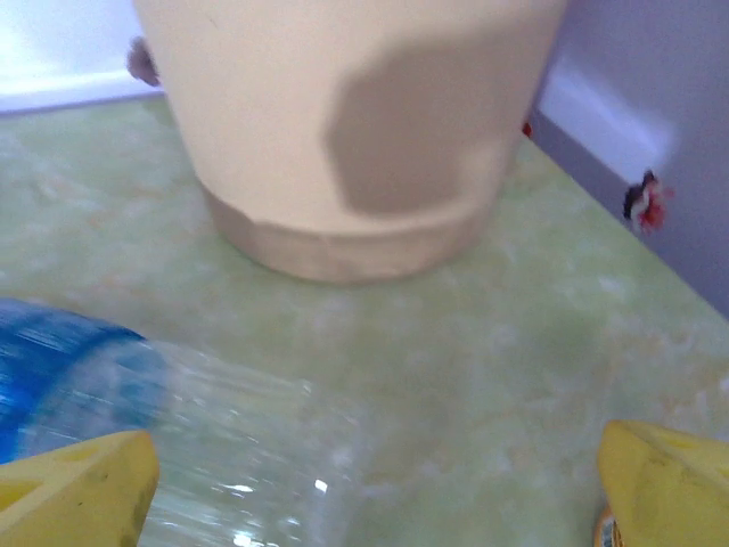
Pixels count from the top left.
1. Tell me whether pixel (107, 396) is closer to the camera than pixel (689, 96).
yes
2. Does the blue label at pixel (48, 351) appear deeper in the image than pixel (152, 104)?
no
3. So how far is the bin wall at pixel (353, 124) from the blue label at pixel (48, 351) (m)? Round it.
0.13m
